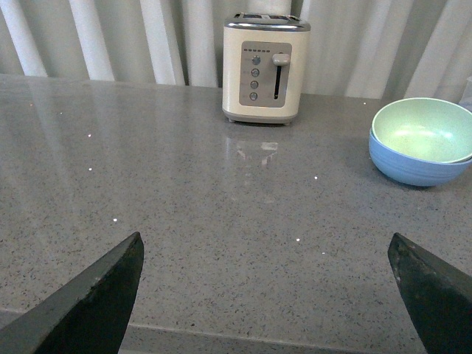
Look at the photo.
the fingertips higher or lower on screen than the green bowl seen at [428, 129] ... lower
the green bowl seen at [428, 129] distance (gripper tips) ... 44.5 cm
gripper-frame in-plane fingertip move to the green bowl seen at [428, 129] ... right: 28.0 cm and down: 8.1 cm
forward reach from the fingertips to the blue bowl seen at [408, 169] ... 26.6 cm
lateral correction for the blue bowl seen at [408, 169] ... right
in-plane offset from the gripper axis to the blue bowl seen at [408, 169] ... right: 22.2 cm and down: 11.2 cm
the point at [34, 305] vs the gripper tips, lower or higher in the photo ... lower
